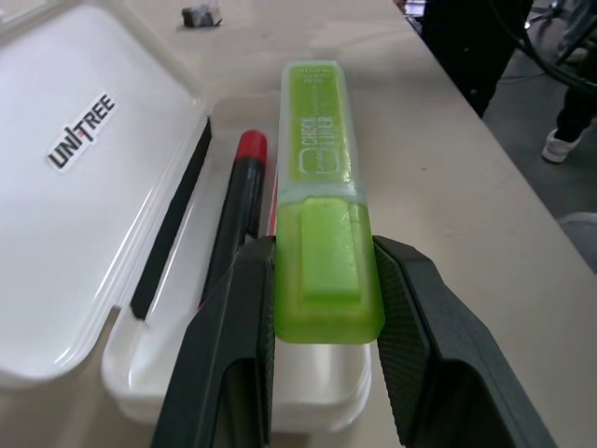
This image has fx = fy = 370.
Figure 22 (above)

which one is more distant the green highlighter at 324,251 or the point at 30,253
The point at 30,253 is the farther one.
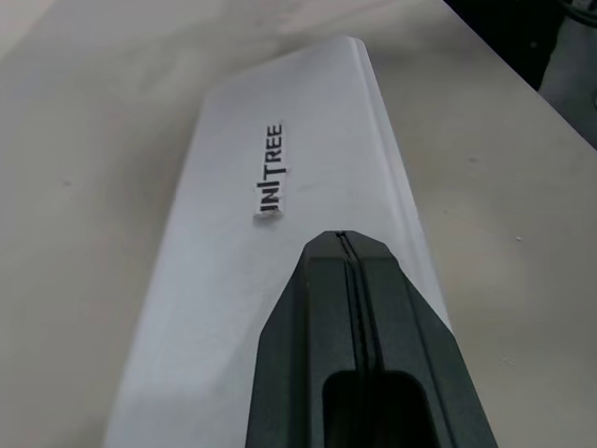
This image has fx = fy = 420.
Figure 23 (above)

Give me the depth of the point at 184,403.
Its depth is about 3.8 inches.
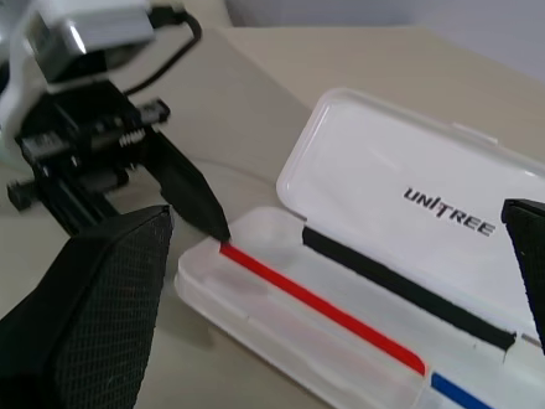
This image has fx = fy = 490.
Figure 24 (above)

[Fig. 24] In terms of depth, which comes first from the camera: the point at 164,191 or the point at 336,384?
The nearer one is the point at 336,384.
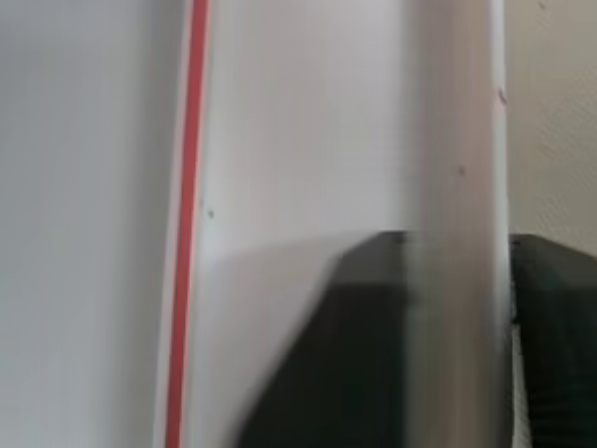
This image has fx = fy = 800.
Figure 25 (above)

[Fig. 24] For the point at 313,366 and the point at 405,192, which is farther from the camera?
The point at 405,192, I'd say.
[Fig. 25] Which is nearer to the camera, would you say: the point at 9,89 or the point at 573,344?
Pretty sure it's the point at 573,344.
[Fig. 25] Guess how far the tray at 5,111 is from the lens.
It's about 4.8 inches away.
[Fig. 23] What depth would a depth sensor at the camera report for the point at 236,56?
Around 11.7 inches.
